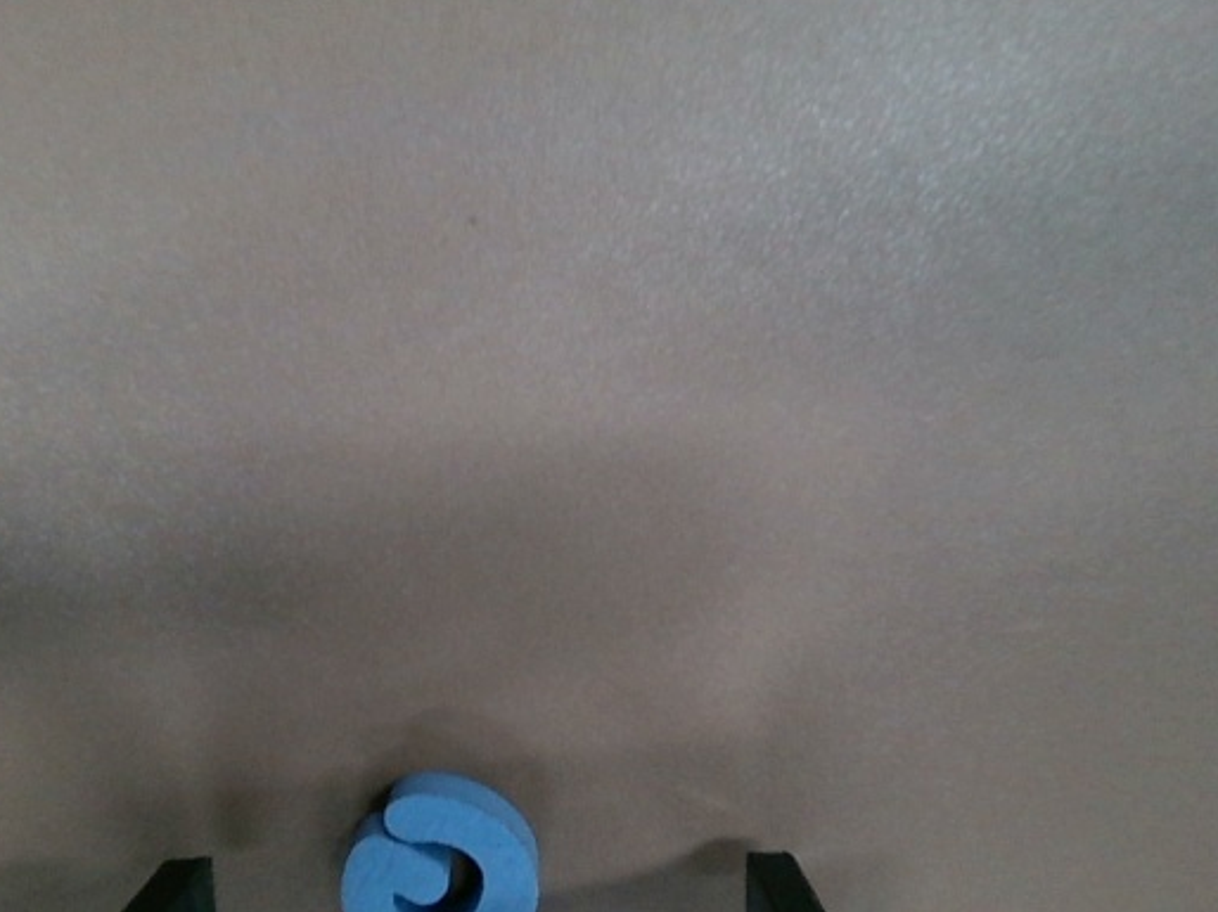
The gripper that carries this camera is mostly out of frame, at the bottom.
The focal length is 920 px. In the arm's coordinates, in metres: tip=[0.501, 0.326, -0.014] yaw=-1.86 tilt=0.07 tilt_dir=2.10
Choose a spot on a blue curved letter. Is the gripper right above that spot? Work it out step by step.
Blue curved letter: pixel (441, 877)
Where the gripper would land: (480, 872)
Error right in the picture ≈ -0.005 m
Error up in the picture ≈ 0.009 m
Picture right, in the arm's axes = (cos(yaw), sin(yaw)) = (cos(-1.86), sin(-1.86)) = (-0.285, -0.958)
Picture up, in the arm's axes = (-sin(yaw), cos(yaw)) = (0.958, -0.285)
Move = error right · picture right + error up · picture up = -0.005 · (-0.285, -0.958) + 0.009 · (0.958, -0.285) = (0.010, 0.002) m
Goal = tip + move = (0.501, 0.326) + (0.010, 0.002) = (0.511, 0.328) m
Distance to move = √(0.010² + 0.002²) = 0.010 m
Lined up (within 0.02 m)? 0.010 < 0.02, so yes
